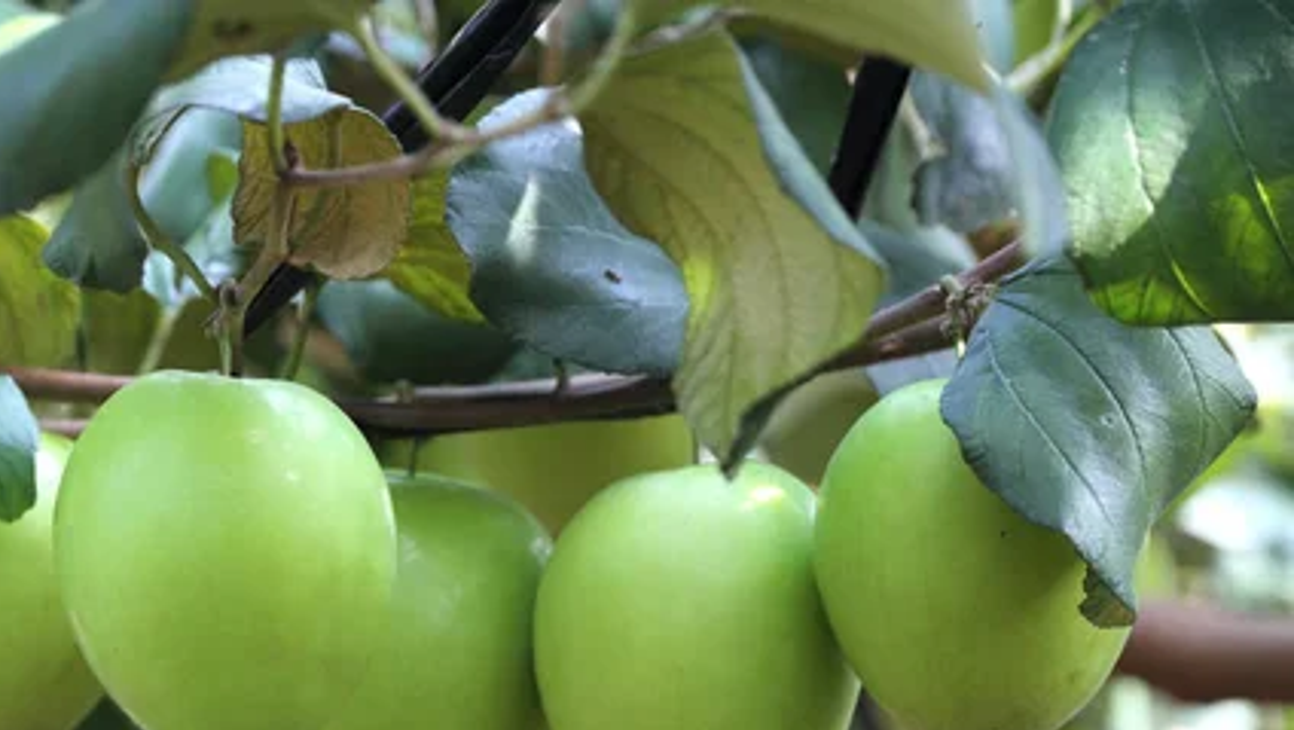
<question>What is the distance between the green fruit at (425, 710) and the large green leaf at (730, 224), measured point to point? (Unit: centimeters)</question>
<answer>8 cm</answer>
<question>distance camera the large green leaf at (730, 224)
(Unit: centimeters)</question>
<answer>38 cm</answer>
